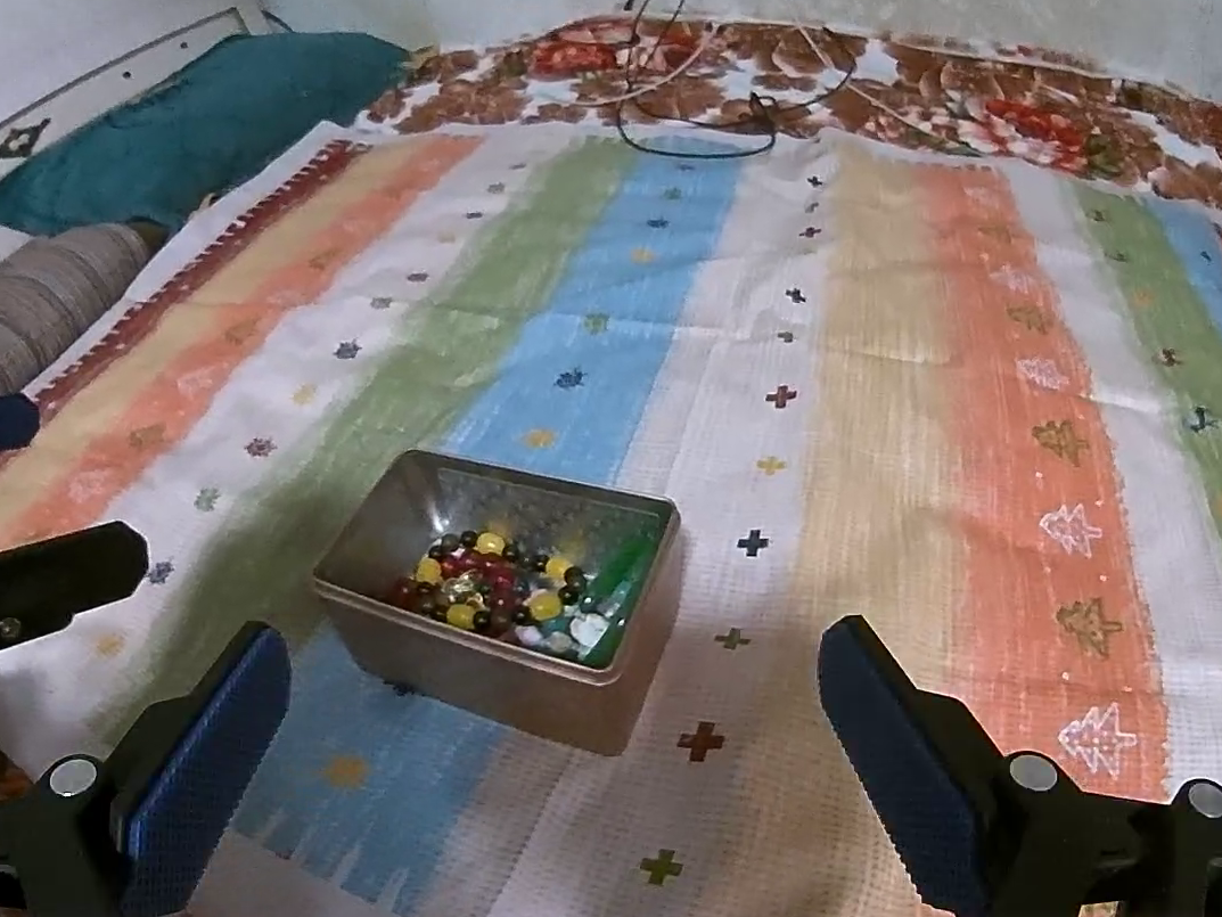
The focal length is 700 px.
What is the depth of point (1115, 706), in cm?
23.7
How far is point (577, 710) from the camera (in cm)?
25.6
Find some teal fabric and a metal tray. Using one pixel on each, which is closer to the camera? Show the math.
Teal fabric: at (190, 139), depth ≈ 79.7 cm
Metal tray: at (431, 494), depth ≈ 35.7 cm
Compare the depths: 35.7 < 79.7
Closer: metal tray
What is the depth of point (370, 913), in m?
0.219
